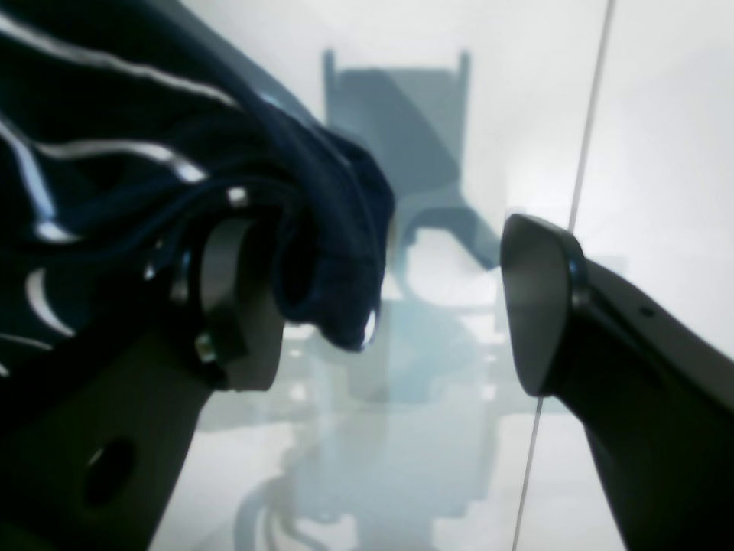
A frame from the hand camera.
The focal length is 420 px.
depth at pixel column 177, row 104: 0.102 metres
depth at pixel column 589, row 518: 0.181 metres
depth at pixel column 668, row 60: 0.093 metres
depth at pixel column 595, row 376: 0.072 metres
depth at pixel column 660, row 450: 0.060 metres
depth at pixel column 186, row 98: 0.101 metres
